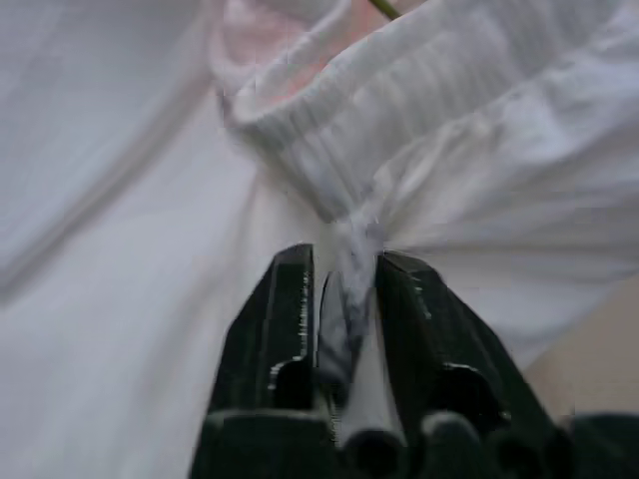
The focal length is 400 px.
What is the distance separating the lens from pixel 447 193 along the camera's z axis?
0.09 meters

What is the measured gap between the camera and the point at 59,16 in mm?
177

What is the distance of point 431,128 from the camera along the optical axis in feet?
0.30

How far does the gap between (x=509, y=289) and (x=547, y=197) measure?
0.03m

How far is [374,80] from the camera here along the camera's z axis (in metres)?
0.09

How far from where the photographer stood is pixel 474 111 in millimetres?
91

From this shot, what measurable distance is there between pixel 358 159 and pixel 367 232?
1.7cm

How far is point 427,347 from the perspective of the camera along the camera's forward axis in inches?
2.49

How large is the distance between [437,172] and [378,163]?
0.046ft

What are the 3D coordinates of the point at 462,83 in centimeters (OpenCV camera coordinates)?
(3.3, -3.5, 8.8)

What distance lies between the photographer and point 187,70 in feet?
0.55

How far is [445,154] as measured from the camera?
0.09 m

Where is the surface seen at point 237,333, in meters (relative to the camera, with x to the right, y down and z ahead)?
(-0.013, 0.016, 0.066)

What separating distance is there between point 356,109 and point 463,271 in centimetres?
4.8

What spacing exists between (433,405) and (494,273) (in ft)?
0.16

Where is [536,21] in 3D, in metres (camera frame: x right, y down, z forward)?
(0.049, -0.048, 0.087)

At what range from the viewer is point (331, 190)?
0.09 metres
